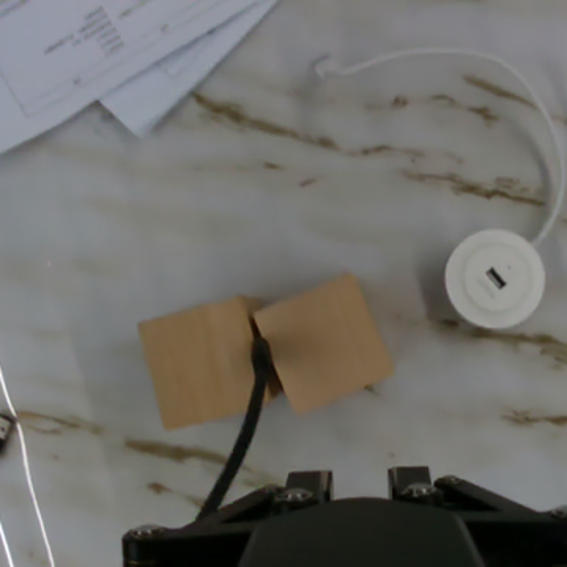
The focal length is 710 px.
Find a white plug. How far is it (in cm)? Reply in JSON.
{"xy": [493, 265], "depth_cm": 42.5}
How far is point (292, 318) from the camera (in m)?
0.39
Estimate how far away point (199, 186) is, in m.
0.45
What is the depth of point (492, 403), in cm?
44.3
